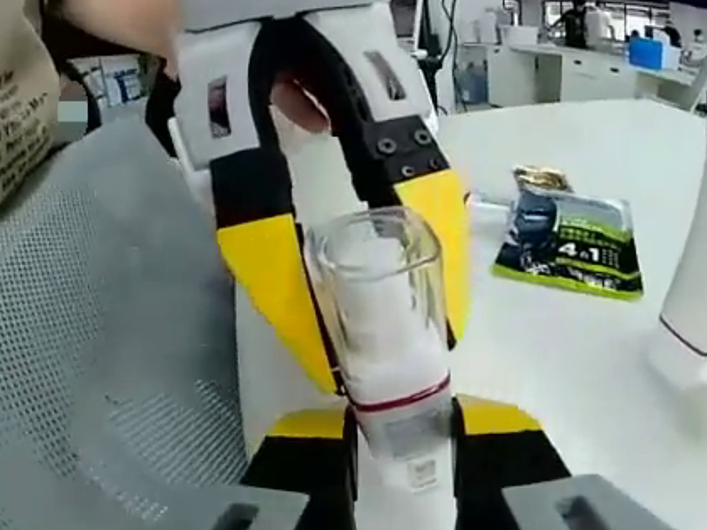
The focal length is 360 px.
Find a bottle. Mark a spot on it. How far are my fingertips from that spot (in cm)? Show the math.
Where the fingertips would meet: at (435, 389), depth ≈ 12.8 cm
Bottle: at (382, 313), depth ≈ 7.4 cm
Forward = object depth - fingertip depth = 7.4 - 12.8 = -5.4 cm
Right of the fingertips ≈ -1.6 cm
Down from the fingertips ≈ -4.1 cm
Distance = sqrt(forward^2 + right^2 + down^2) = sqrt((-5.4)^2 + (-1.6)^2 + (-4.1)^2) = 7.0 cm
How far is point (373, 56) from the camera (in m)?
0.113
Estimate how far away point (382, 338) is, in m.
0.077
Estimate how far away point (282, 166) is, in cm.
9.0
